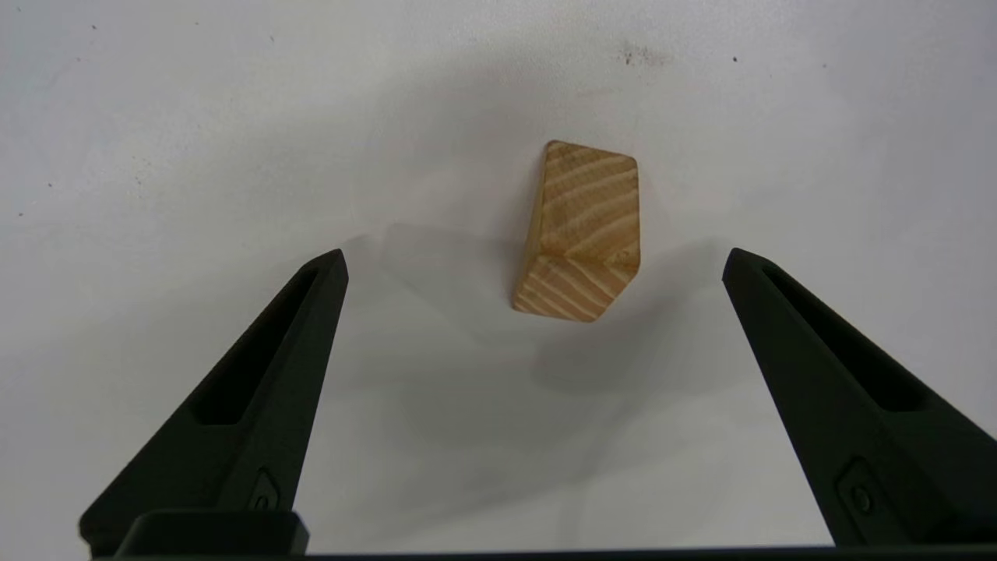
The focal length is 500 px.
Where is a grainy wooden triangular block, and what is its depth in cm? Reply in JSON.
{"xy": [583, 240], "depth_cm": 12.0}
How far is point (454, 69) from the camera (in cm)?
12.8
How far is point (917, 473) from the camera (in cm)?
6.8
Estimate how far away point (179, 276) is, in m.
0.14
